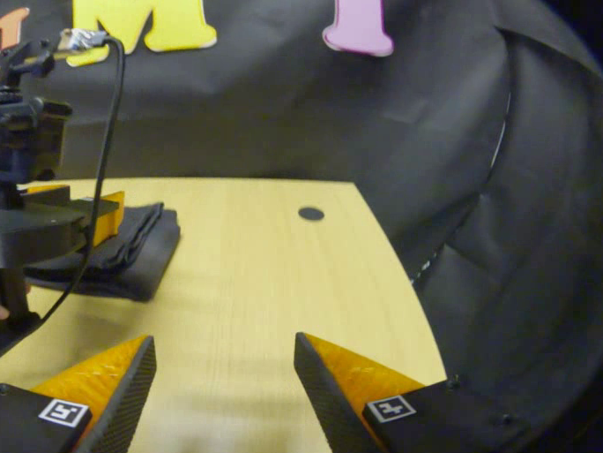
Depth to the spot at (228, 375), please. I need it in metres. Around 0.288 m.
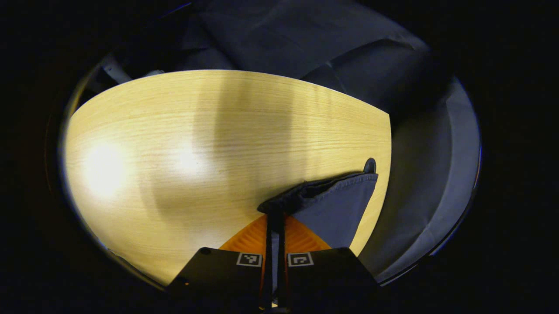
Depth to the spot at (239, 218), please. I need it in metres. Around 0.142 m.
